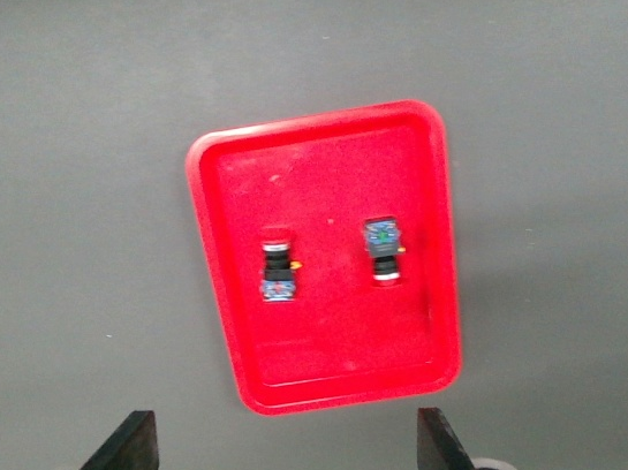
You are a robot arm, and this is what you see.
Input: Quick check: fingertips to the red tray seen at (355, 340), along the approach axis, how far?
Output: Approximately 371 mm
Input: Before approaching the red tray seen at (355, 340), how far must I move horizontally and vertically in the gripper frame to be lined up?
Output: 56 mm to the right, 55 mm down
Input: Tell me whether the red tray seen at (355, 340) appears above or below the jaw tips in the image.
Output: Above
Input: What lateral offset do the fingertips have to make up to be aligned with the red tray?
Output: 56 mm to the right
